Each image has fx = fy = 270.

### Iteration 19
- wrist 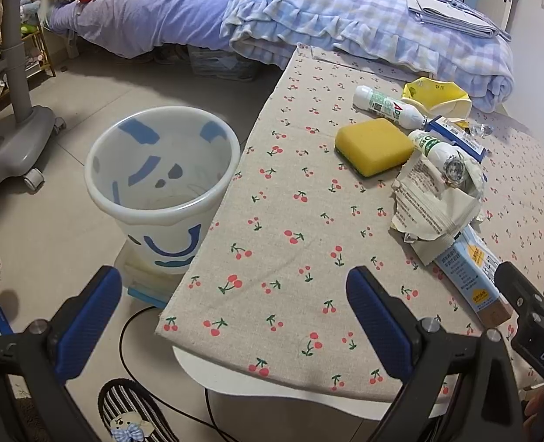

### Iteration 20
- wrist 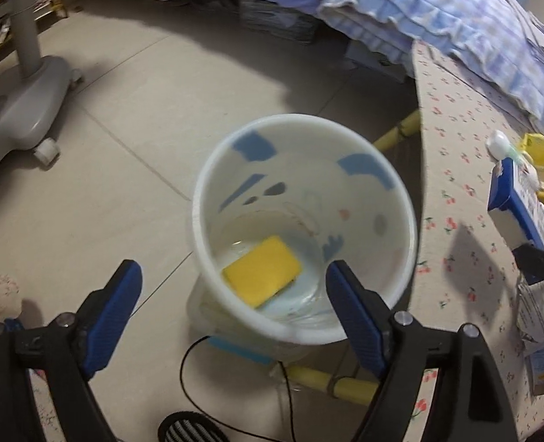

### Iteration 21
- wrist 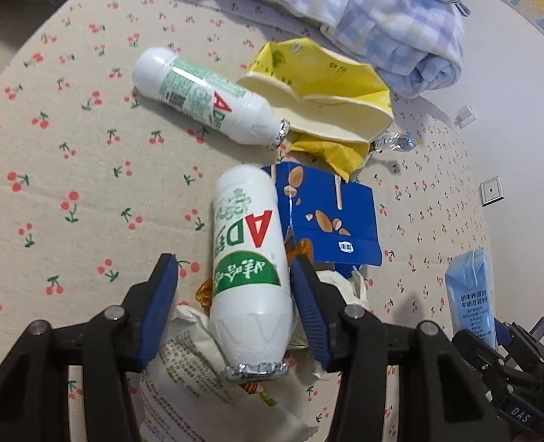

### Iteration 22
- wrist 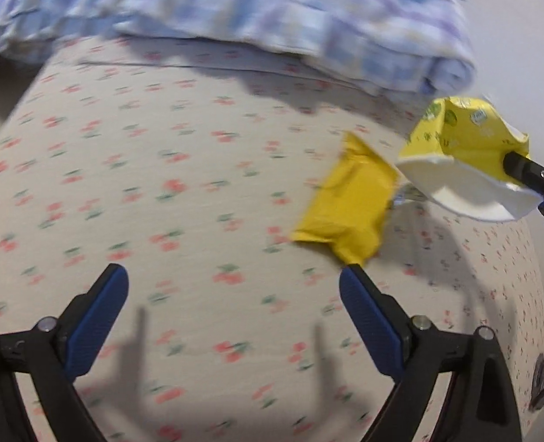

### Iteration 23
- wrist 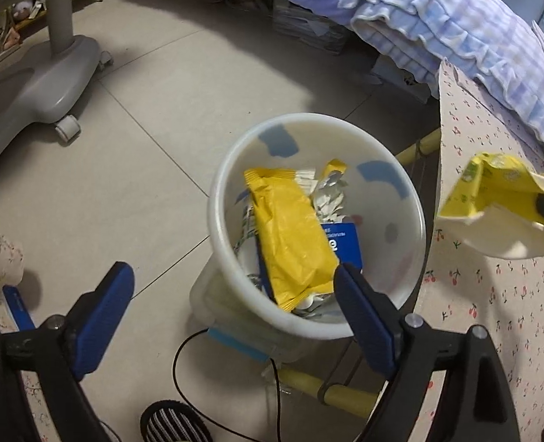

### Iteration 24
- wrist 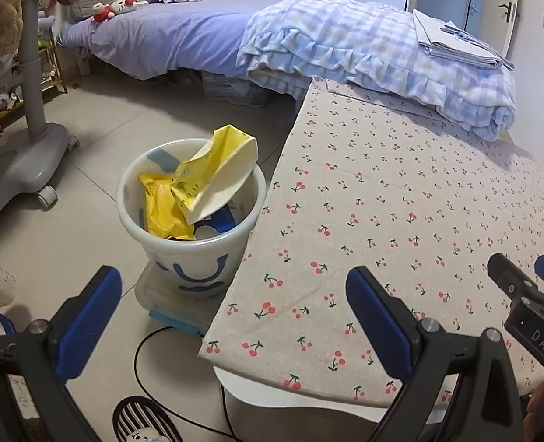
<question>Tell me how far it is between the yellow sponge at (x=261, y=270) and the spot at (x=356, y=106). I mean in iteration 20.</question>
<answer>0.587 meters.</answer>
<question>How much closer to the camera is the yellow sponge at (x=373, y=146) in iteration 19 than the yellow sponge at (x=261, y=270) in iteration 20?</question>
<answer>0.052 meters.</answer>
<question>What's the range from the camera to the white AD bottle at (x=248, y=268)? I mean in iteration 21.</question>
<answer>0.111 meters.</answer>
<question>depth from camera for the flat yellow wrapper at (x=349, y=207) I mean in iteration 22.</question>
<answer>0.191 meters.</answer>
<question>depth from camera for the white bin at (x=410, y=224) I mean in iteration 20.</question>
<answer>0.209 meters.</answer>
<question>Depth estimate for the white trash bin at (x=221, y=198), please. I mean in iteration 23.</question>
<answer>0.179 meters.</answer>
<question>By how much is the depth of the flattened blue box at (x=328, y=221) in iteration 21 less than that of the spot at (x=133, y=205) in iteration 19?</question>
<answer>0.196 meters.</answer>
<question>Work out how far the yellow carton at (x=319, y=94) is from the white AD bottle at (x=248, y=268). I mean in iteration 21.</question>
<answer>0.170 meters.</answer>
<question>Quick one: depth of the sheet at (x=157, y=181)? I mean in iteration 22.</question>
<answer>0.169 meters.</answer>
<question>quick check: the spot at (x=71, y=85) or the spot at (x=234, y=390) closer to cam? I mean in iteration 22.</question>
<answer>The spot at (x=234, y=390).</answer>
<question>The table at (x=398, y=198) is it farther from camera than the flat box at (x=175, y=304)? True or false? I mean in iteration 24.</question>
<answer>False.</answer>
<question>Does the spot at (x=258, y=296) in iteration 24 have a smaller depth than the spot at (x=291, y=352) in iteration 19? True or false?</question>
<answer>False.</answer>
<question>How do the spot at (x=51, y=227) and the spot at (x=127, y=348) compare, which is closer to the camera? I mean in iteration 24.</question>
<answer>The spot at (x=127, y=348).</answer>
